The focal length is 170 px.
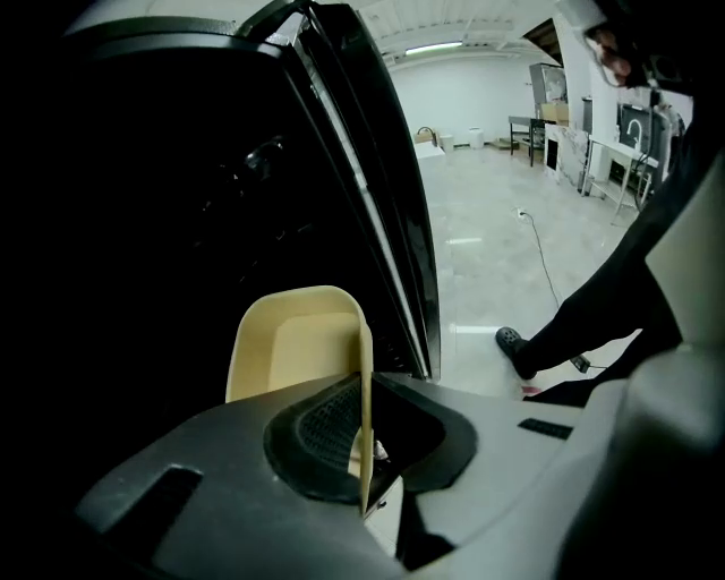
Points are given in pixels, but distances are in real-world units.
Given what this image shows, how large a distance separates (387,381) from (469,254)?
140.4 cm

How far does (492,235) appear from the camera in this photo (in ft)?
4.050

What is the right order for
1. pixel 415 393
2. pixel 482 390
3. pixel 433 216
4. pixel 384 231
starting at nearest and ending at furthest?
pixel 415 393 < pixel 384 231 < pixel 482 390 < pixel 433 216

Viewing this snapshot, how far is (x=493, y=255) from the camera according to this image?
1102mm

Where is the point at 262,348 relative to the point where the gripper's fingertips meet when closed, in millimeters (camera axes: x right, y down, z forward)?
(-101, 1, 29)

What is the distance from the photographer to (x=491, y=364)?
2.247 ft

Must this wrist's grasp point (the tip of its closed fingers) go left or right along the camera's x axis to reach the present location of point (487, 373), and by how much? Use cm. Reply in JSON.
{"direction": "right", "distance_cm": 58.5}

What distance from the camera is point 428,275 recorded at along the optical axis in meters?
0.220

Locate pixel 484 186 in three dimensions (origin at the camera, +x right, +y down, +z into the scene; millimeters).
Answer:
(1626, -1402, 1820)

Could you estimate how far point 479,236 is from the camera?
1279mm

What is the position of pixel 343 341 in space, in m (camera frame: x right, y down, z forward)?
(-0.017, 0.043, 0.138)

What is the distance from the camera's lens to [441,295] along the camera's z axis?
41.70 inches

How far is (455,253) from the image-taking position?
124.4 cm

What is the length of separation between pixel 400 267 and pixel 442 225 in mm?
1620

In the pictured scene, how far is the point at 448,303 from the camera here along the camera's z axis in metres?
1.002

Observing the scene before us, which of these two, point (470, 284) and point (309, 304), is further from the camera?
point (470, 284)

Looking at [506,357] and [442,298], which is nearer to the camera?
[506,357]

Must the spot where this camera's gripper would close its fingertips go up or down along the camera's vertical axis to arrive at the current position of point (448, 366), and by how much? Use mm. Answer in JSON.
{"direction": "down", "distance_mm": 333}

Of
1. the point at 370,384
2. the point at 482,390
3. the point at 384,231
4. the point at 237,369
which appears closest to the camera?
the point at 370,384

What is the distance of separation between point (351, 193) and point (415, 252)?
0.326 ft

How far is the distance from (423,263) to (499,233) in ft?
5.115

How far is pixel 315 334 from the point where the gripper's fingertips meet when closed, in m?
0.061

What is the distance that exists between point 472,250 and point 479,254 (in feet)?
0.214

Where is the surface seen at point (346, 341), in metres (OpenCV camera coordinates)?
(-0.015, 0.043, 0.137)

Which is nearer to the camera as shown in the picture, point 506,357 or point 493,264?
point 506,357

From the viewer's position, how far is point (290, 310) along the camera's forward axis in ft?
0.466

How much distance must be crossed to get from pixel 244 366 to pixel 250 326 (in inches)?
1.43
